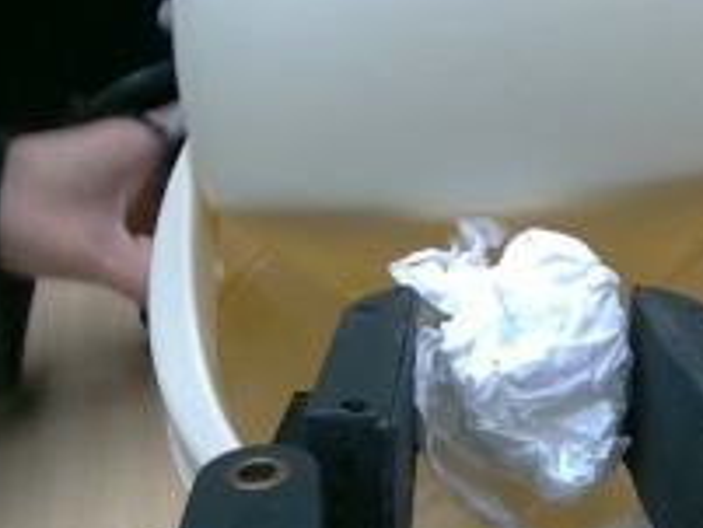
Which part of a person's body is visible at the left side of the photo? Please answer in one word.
Hand
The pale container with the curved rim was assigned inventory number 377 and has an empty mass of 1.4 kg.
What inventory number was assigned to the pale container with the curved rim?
The pale container was assigned inventory number 377.
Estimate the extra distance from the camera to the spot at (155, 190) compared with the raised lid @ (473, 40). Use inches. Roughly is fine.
8 in
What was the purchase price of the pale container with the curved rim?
The price of the container cannot be determined from the photo.
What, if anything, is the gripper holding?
A crumpled white wad
